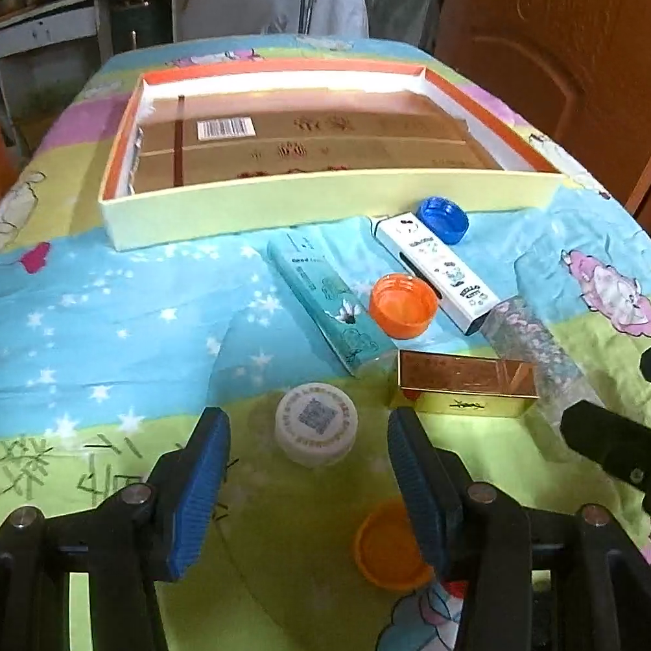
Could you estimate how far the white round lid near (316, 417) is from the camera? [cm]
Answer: 13.7
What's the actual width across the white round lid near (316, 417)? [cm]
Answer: 2.8
